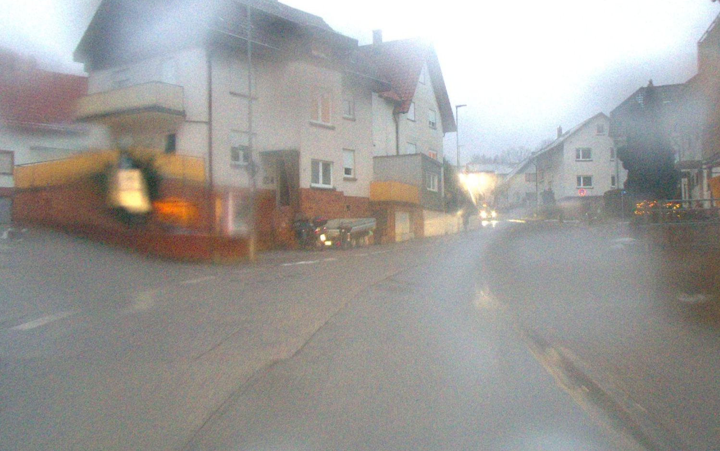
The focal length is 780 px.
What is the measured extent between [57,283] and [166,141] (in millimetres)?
17912

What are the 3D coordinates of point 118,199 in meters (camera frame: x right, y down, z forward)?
(-7.18, -0.73, 23.53)

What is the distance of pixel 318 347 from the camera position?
8714 millimetres

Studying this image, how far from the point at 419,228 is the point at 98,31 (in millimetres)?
18329

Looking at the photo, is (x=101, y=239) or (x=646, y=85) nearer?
(x=101, y=239)

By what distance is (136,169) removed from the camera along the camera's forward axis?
23.6 metres

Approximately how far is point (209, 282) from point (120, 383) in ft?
28.8

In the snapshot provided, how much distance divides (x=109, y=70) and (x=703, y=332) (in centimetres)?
3069

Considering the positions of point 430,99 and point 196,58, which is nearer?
point 196,58

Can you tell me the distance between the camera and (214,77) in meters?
31.1

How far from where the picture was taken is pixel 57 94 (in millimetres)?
52978

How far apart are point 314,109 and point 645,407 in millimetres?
29515

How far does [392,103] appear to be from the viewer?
50428mm

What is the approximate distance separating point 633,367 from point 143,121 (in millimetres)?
28498

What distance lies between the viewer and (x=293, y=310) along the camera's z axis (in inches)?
452

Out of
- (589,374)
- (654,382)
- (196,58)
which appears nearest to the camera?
(654,382)

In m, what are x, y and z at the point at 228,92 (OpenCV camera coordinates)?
(-5.32, -5.15, 31.69)

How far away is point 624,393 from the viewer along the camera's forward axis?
622 cm

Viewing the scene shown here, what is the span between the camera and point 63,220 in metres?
30.6

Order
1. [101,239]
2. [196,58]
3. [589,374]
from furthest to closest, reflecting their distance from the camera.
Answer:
[196,58], [101,239], [589,374]

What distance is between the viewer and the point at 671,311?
33.7 feet

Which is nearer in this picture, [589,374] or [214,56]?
[589,374]

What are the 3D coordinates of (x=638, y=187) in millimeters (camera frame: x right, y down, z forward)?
(15524, -2013, 42541)
